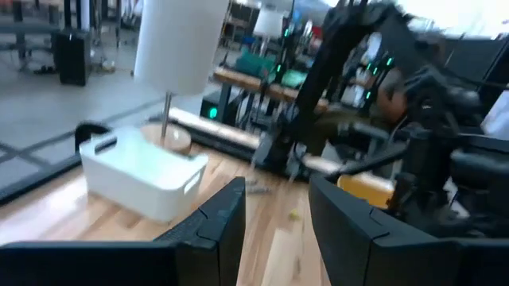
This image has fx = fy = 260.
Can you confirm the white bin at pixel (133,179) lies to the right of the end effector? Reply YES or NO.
NO

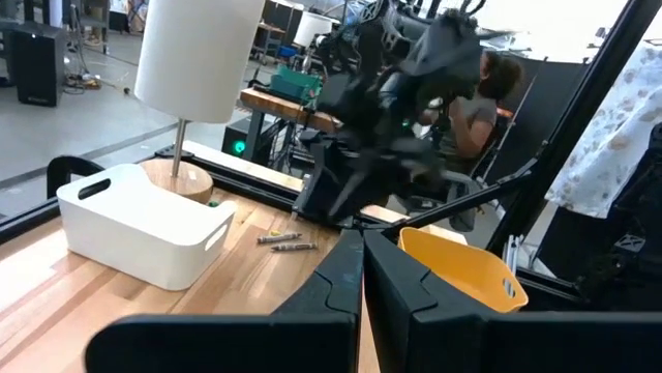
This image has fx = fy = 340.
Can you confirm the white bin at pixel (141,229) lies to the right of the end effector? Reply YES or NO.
NO

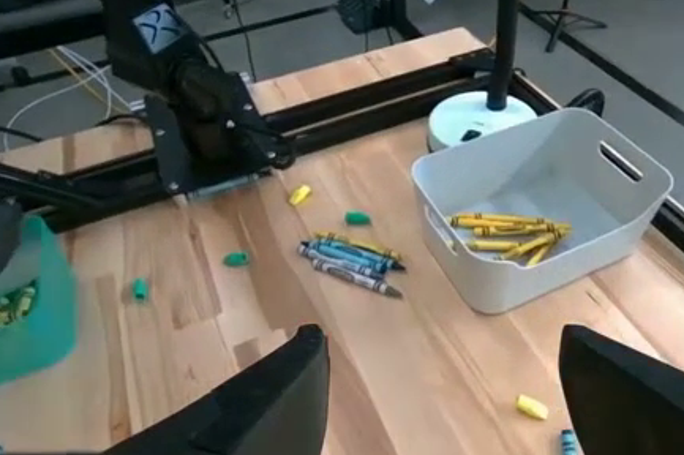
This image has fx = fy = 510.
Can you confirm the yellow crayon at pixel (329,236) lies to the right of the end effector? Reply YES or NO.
NO

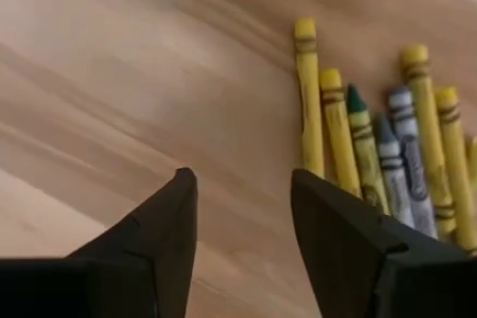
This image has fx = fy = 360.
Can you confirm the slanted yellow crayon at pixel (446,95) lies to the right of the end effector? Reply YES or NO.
YES

